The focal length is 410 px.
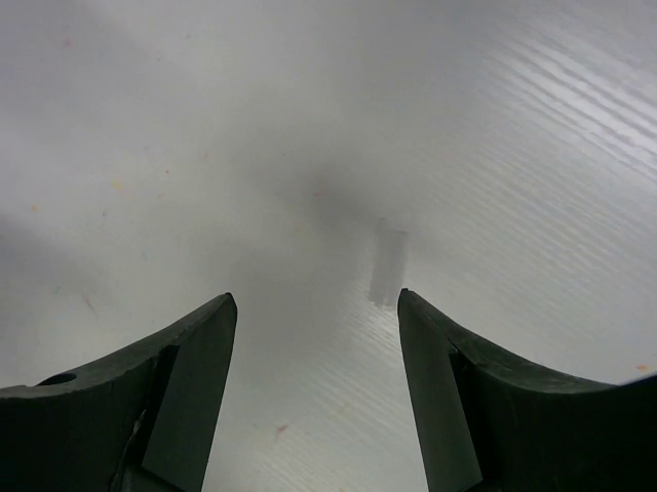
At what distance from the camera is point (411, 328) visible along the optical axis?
126 mm

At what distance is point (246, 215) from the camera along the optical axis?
0.219 meters

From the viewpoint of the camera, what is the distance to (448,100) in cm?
17.7

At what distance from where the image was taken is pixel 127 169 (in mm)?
234

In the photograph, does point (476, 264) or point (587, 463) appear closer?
point (587, 463)

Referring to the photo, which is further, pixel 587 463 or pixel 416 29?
pixel 416 29

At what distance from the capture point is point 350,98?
189mm

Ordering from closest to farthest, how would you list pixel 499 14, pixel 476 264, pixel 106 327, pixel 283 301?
pixel 499 14
pixel 476 264
pixel 283 301
pixel 106 327

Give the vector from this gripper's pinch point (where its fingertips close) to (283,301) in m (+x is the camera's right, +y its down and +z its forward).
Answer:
(-0.021, 0.010, 0.076)

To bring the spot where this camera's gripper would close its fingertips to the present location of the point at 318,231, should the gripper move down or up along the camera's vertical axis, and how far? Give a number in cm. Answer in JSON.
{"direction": "up", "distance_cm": 2.8}

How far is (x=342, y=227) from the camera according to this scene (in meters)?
0.205

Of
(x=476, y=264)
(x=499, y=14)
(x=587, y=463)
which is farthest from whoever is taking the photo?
(x=476, y=264)

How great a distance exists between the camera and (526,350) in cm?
19.3

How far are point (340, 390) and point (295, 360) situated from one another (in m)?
0.030

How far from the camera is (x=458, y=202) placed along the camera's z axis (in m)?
0.186

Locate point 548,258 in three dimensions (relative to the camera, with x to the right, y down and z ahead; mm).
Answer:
(98, 4, 180)

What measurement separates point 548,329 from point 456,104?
11.2 cm

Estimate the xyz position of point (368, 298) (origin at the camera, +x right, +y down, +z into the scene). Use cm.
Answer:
(1.9, 2.6, 21.0)

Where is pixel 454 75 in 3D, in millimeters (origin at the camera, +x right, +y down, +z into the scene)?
(53, -75, 174)

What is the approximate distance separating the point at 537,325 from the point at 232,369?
0.561 feet

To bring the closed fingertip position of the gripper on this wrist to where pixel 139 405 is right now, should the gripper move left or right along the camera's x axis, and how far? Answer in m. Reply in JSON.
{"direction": "left", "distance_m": 0.030}

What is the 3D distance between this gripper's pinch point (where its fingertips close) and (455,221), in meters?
0.081

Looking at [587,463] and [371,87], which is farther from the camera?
[371,87]

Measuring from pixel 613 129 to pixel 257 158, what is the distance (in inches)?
6.26

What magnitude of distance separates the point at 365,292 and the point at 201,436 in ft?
0.382

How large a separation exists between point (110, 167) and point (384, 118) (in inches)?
6.43

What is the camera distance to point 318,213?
0.678ft
